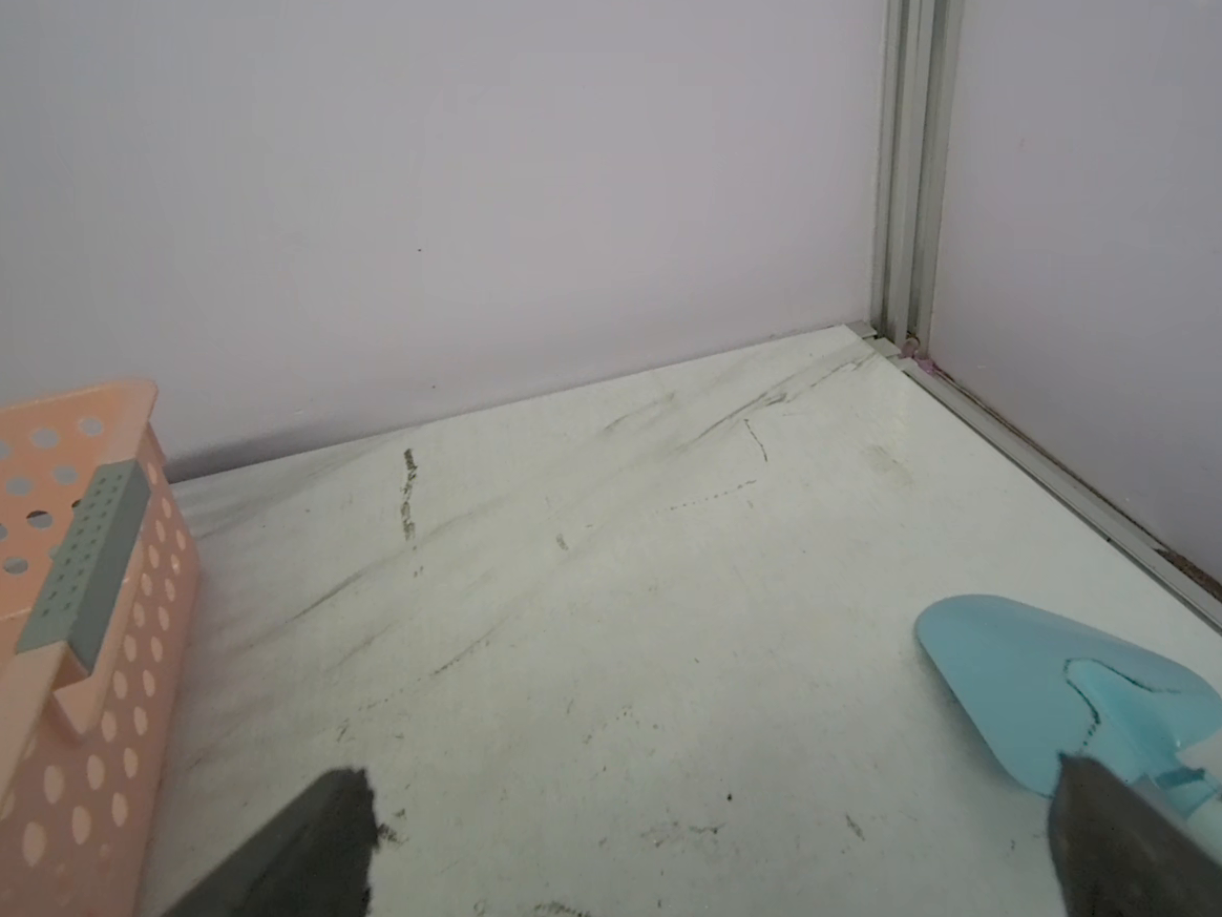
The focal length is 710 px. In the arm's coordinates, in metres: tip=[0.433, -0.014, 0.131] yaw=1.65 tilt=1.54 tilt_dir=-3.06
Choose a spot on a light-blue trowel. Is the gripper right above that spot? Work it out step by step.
Light-blue trowel: at (1067, 690)
Going straight down, the gripper lands: below the image
Gap right in the image ≈ 0.104 m
Gap up in the image ≈ 0.084 m
Image right, in the arm's axes = (cos(yaw), sin(yaw)) = (cos(1.65), sin(1.65)) = (-0.079, 0.997)
Image up, in the arm's axes = (-sin(yaw), cos(yaw)) = (-0.997, -0.079)
Move = gap right × image right + gap up × image up = 0.104 × (-0.079, 0.997) + 0.084 × (-0.997, -0.079) = (-0.092, 0.097) m
New position = tip + move = (0.433, -0.014) + (-0.092, 0.097) = (0.341, 0.083) m
Length of the move = √((-0.092)² + 0.097²) = 0.134 m
Lined up (within 0.02 m)? 0.134 ≥ 0.02, so no
